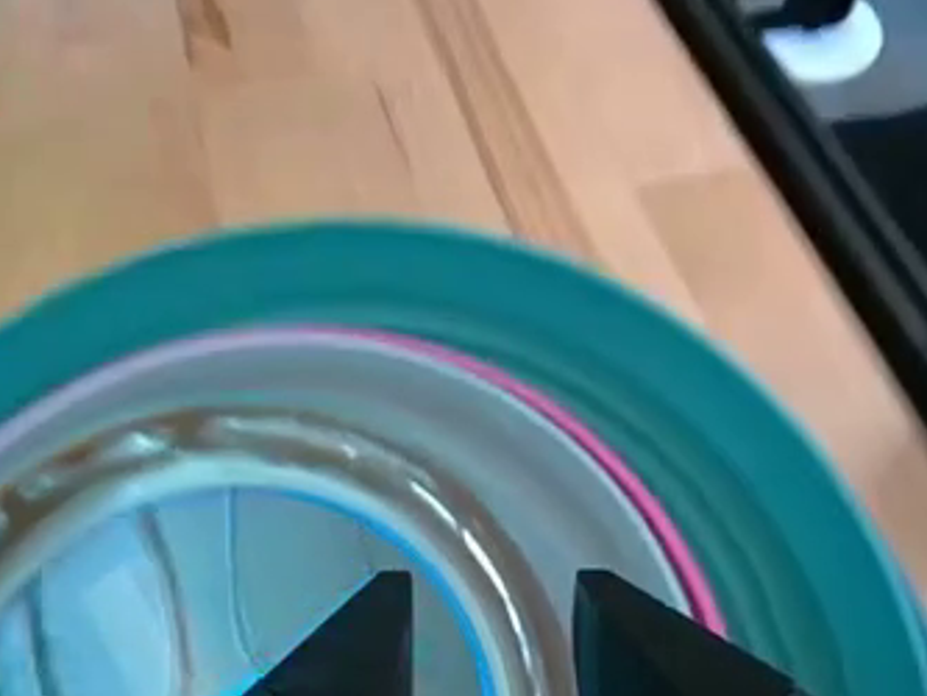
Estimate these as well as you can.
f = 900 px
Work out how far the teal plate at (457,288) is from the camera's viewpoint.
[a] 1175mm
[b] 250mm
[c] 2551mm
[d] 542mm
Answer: [b]
